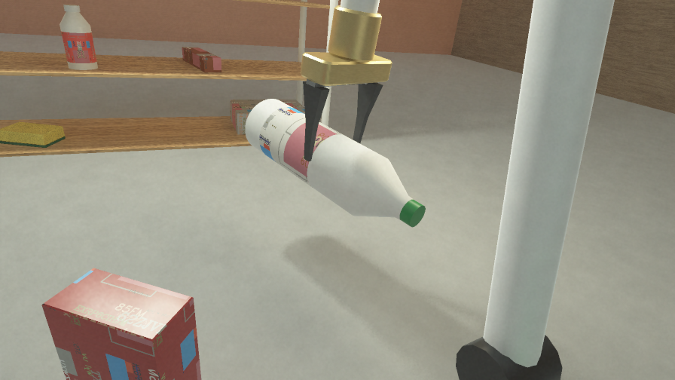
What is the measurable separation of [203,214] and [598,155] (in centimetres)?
128.0

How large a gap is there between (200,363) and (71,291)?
0.793 feet

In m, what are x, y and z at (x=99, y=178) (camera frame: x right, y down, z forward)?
(-0.518, -0.025, 0.840)

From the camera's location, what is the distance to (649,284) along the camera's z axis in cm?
67.2

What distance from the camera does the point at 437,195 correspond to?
915mm

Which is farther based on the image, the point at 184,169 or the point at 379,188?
the point at 184,169

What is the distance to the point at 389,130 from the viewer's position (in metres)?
1.34

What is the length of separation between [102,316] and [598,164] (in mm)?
1389

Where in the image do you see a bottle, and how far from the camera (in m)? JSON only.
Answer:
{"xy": [331, 163], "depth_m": 0.499}

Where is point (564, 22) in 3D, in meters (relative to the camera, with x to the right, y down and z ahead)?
(0.135, -0.099, 0.229)

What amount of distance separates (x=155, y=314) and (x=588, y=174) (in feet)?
4.06

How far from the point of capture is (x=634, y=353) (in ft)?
1.73

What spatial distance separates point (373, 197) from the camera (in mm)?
473

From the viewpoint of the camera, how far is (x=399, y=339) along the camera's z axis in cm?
51.2

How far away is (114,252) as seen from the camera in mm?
619

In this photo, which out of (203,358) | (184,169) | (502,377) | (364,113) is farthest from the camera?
(184,169)

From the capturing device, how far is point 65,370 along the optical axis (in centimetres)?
26.9

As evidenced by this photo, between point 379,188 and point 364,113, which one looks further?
point 364,113
